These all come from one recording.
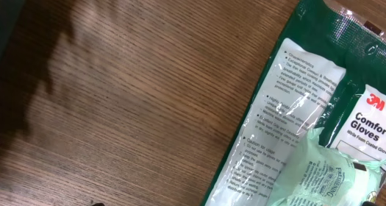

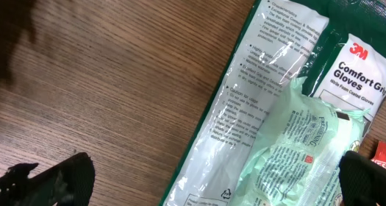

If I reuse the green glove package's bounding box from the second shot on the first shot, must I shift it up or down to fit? down
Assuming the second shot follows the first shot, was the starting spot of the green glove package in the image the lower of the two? yes
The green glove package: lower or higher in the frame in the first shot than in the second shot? lower
